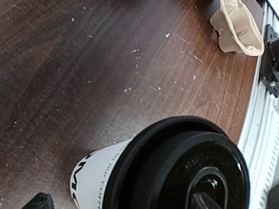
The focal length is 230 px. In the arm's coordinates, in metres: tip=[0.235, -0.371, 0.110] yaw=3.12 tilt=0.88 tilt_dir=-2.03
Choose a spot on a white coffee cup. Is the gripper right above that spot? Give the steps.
White coffee cup: pixel (90, 185)
Where the gripper would land: (121, 206)
Gap right in the picture ~ 0.001 m
Gap up in the picture ~ 0.007 m
Picture right, in the arm's axes = (cos(yaw), sin(yaw)) = (cos(3.12), sin(3.12)) = (-1.000, 0.022)
Picture up, in the arm's axes = (-sin(yaw), cos(yaw)) = (-0.022, -1.000)
Move = gap right * picture right + gap up * picture up = 0.001 * (-1.000, 0.022) + 0.007 * (-0.022, -1.000) = (-0.001, -0.007) m
Goal = tip + move = (0.235, -0.371) + (-0.001, -0.007) = (0.234, -0.378) m
Length of the move = sqrt((-0.001)**2 + (-0.007)**2) = 0.007 m
Lined up (within 0.02 m)? 0.007 < 0.02, so yes
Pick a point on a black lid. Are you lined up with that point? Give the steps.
Black lid: pixel (150, 190)
Where the gripper would land: (121, 206)
Gap right in the picture ~ 0.004 m
Gap up in the picture ~ 0.009 m
Picture right, in the arm's axes = (cos(yaw), sin(yaw)) = (cos(3.12), sin(3.12)) = (-1.000, 0.022)
Picture up, in the arm's axes = (-sin(yaw), cos(yaw)) = (-0.022, -1.000)
Move = gap right * picture right + gap up * picture up = 0.004 * (-1.000, 0.022) + 0.009 * (-0.022, -1.000) = (-0.004, -0.009) m
Goal = tip + move = (0.235, -0.371) + (-0.004, -0.009) = (0.231, -0.380) m
Length of the move = sqrt((-0.004)**2 + (-0.009)**2) = 0.010 m
Lined up (within 0.02 m)? 0.010 < 0.02, so yes
